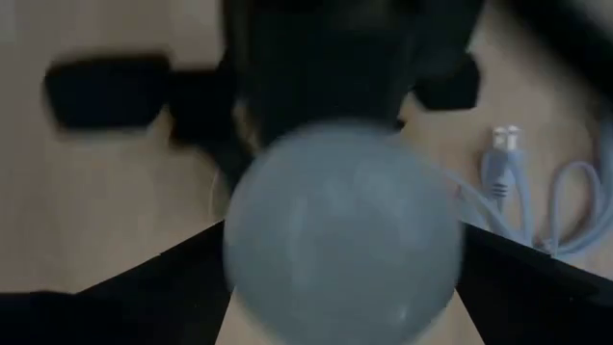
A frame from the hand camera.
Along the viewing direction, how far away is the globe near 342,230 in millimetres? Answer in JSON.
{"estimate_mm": 69}

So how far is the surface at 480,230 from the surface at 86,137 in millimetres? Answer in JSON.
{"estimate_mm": 216}

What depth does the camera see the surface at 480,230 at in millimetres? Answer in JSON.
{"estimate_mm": 92}

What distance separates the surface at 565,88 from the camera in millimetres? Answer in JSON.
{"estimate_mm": 244}

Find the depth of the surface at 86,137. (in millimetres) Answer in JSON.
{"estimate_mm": 193}

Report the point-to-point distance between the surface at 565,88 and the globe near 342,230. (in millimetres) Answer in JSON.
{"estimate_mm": 274}

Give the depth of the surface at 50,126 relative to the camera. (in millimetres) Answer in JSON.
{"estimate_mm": 190}

